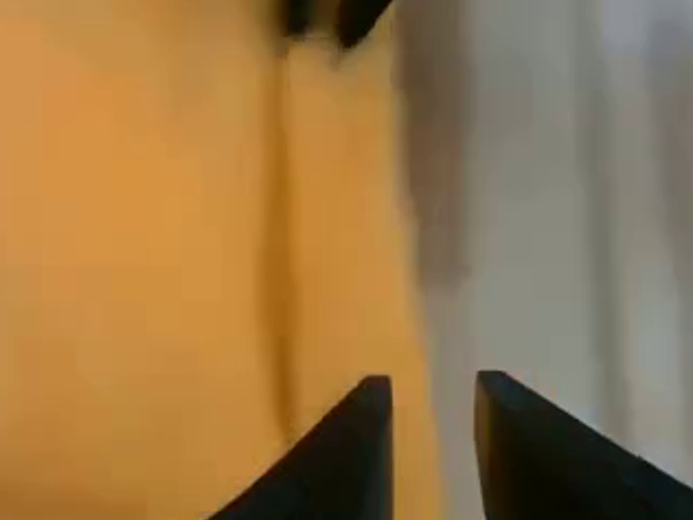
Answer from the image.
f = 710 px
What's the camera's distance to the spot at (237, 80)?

7.2 inches

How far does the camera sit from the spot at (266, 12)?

7.6 inches

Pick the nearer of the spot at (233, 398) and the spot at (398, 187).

The spot at (233, 398)

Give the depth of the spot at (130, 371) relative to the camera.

6.1 inches

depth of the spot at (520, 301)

7.1 inches

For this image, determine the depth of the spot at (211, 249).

6.6 inches

